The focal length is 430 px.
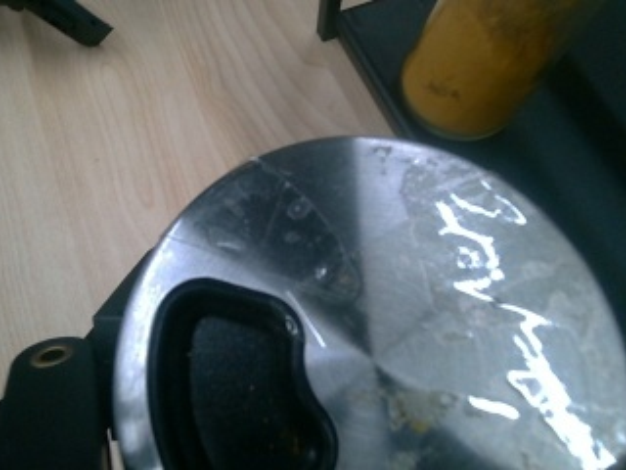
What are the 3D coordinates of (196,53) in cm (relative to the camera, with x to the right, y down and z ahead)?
(-7.5, -11.6, 26.7)

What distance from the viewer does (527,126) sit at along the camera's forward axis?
273mm

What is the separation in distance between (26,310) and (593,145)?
1.110 ft

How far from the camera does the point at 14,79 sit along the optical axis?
0.245 meters

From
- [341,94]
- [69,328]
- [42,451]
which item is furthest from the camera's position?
[341,94]

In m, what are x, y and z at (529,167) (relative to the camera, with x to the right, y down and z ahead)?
(0.128, -0.040, 0.263)

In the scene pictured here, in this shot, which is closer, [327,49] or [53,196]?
[53,196]

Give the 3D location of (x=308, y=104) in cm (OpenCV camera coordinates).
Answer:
(-0.4, -8.1, 26.4)

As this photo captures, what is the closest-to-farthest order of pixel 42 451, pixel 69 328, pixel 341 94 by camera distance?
pixel 42 451, pixel 69 328, pixel 341 94

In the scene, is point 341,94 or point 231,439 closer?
point 231,439

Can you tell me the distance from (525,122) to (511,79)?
0.235 ft

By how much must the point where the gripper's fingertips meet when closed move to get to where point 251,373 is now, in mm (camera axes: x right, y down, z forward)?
(-10, 15, -46)

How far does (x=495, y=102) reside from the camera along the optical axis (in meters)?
0.228

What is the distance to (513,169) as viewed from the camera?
0.857 ft

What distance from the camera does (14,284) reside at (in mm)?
206

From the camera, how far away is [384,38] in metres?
0.280

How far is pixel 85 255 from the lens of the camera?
0.707ft

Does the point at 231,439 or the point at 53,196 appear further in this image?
the point at 53,196

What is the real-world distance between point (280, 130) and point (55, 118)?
133mm

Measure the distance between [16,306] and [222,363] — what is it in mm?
192

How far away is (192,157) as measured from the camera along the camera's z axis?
0.242 metres

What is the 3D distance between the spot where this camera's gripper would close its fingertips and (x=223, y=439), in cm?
5.7

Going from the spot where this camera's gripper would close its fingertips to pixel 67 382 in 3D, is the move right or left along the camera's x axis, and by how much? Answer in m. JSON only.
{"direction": "left", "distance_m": 0.038}

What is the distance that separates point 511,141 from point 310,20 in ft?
0.501

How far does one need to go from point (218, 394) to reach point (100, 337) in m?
0.025

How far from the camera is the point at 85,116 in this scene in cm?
24.2

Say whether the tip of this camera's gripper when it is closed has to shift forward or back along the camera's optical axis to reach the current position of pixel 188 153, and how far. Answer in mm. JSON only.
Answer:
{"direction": "forward", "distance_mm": 130}
